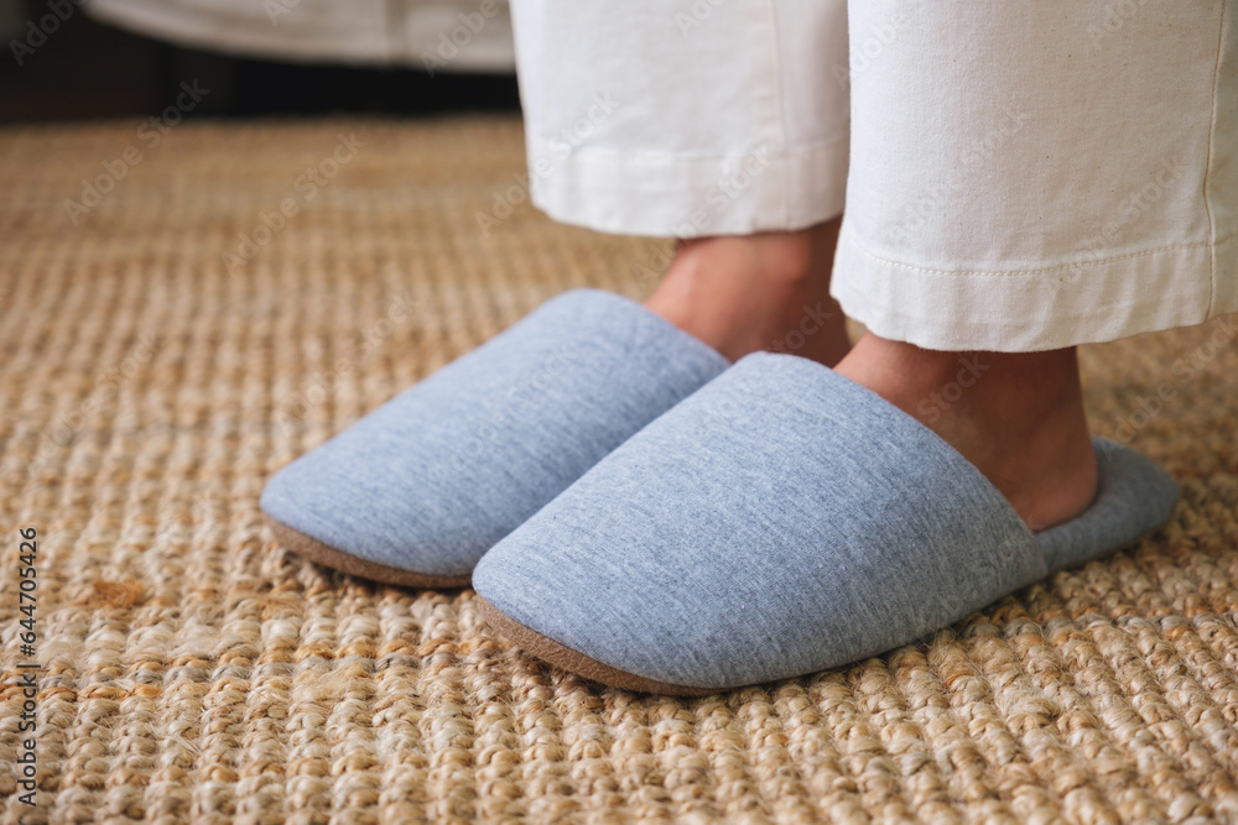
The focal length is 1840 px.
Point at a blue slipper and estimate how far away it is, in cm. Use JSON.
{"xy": [780, 537], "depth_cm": 61.9}
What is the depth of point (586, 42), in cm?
73.5
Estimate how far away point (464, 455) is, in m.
0.703
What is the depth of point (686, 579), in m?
0.614
